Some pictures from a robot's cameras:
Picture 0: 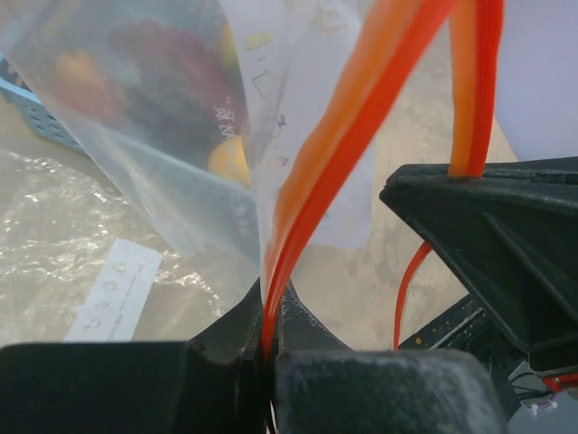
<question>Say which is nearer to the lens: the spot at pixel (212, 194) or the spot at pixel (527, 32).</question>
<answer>The closer one is the spot at pixel (212, 194).</answer>
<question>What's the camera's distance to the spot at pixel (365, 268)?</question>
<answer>Around 429 mm.</answer>
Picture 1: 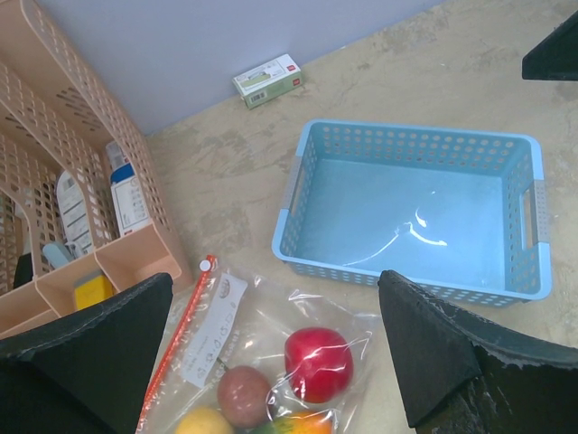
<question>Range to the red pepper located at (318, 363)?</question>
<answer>Close to 357 mm.</answer>
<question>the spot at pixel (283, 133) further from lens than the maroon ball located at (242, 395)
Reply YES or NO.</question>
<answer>YES</answer>
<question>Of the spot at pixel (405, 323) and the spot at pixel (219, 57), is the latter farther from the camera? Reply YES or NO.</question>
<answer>YES</answer>
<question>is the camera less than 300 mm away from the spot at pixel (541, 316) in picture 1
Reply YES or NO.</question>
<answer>NO</answer>
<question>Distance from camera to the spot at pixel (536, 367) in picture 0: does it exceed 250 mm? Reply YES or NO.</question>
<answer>NO</answer>
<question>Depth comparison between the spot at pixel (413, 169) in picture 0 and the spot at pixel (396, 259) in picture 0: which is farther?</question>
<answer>The spot at pixel (396, 259) in picture 0 is more distant.</answer>
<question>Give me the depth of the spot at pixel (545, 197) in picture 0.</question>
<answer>The camera is 108 mm from the spot at pixel (545, 197) in picture 0.</answer>
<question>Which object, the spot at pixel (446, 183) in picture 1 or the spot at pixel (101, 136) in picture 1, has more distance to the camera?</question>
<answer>The spot at pixel (101, 136) in picture 1 is further.</answer>
